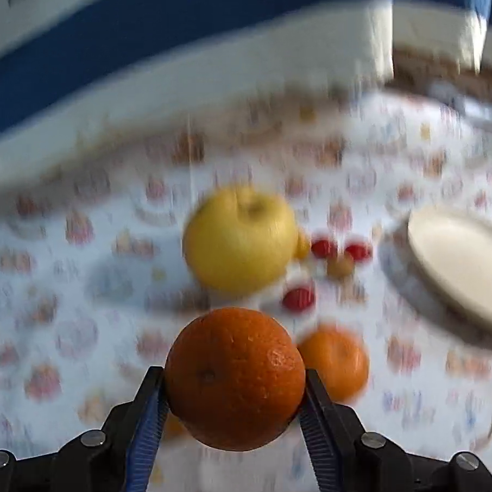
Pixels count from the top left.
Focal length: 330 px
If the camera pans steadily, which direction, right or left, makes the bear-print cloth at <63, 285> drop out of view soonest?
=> right
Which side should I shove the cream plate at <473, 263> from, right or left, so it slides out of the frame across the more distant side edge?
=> right
